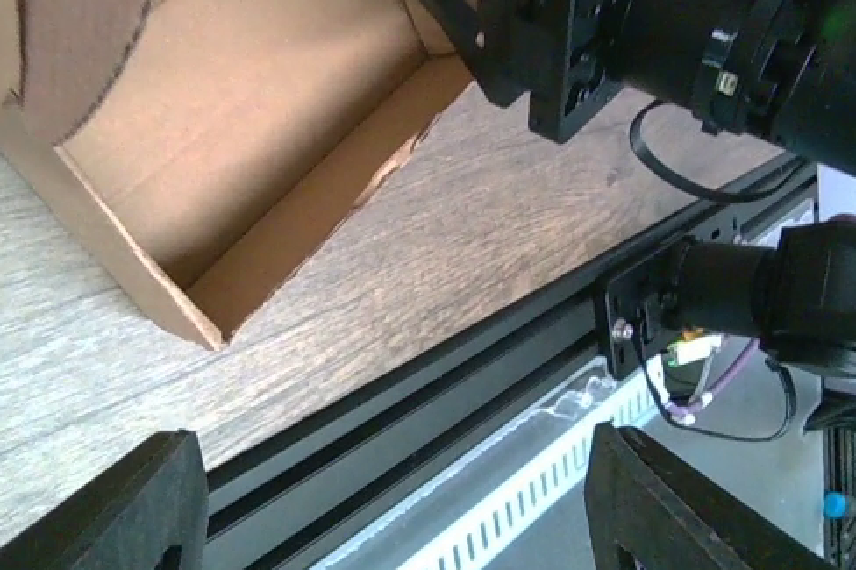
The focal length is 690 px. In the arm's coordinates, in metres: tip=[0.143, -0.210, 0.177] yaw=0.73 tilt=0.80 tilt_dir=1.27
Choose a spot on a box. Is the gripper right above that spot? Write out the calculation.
Box: at (197, 57)
Going straight down, the gripper lands at: (50, 303)
Error right in the image ≈ 0.053 m
Error up in the image ≈ 0.086 m
Image right, in the arm's axes = (cos(yaw), sin(yaw)) = (cos(0.73), sin(0.73)) = (0.745, 0.667)
Image up, in the arm's axes = (-sin(yaw), cos(yaw)) = (-0.667, 0.745)
Move = error right * image right + error up * image up = 0.053 * (0.745, 0.667) + 0.086 * (-0.667, 0.745) = (-0.018, 0.099) m
Goal = tip + move = (0.143, -0.210) + (-0.018, 0.099) = (0.125, -0.111) m
Length of the move = sqrt((-0.018)^2 + 0.099^2) = 0.101 m
Lined up (within 0.02 m)? 0.101 >= 0.02, so no
